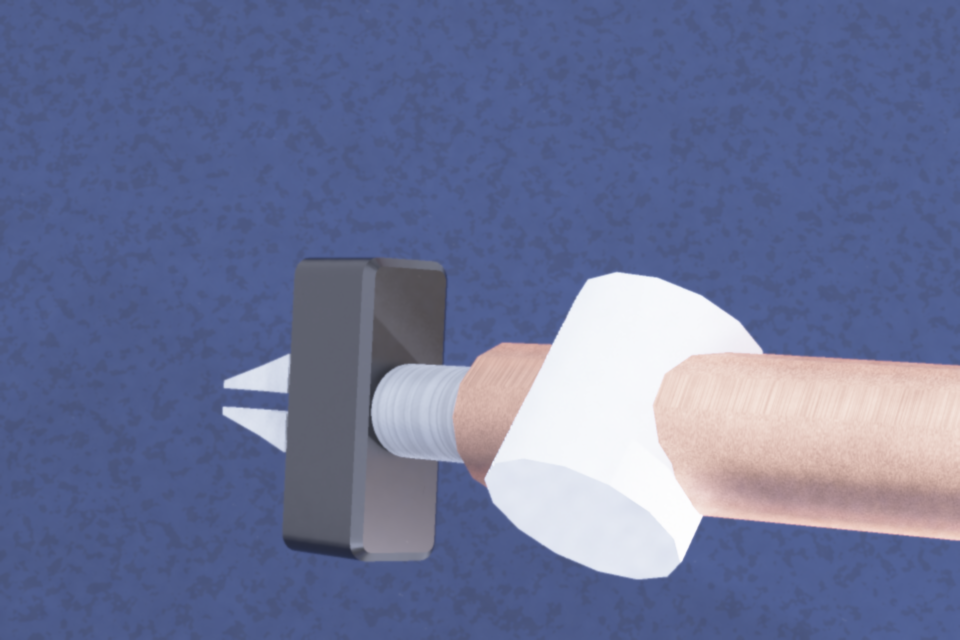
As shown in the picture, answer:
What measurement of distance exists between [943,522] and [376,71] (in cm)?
174.7

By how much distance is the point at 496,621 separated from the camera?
7.713 ft

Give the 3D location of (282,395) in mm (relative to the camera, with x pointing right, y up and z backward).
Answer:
(-184, -70, -2459)

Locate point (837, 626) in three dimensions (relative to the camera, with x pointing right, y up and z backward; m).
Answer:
(0.318, -0.272, -2.351)

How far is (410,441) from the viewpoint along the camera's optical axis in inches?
43.70

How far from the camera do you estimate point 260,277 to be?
2.519m

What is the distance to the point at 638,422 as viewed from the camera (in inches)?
38.79

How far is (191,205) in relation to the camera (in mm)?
2558

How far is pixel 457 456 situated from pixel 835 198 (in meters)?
1.525

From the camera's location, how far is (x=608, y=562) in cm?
103.2

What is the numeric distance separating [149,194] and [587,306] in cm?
158.4

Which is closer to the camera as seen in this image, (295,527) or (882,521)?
(882,521)

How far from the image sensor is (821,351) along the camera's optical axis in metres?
2.485

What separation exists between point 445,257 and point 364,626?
38.6 centimetres

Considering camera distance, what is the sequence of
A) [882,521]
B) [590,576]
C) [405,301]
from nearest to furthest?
1. [882,521]
2. [405,301]
3. [590,576]

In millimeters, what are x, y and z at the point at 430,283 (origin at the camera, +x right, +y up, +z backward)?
(-21, 16, -1148)

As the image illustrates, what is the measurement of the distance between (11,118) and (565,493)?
1.703 meters

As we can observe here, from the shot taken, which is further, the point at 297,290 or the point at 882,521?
the point at 297,290

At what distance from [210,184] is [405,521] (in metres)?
1.463

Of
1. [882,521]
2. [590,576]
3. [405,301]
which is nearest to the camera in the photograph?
[882,521]

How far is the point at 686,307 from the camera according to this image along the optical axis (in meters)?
1.009

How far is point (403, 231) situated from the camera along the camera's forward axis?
2.545 m

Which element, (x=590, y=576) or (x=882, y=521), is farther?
(x=590, y=576)
